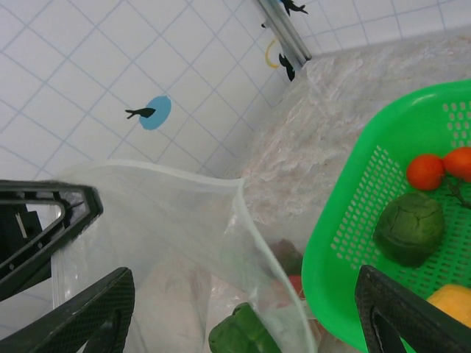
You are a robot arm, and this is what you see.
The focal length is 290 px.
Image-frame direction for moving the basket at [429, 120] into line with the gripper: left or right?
Left.
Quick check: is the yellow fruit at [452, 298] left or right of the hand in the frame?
Right.
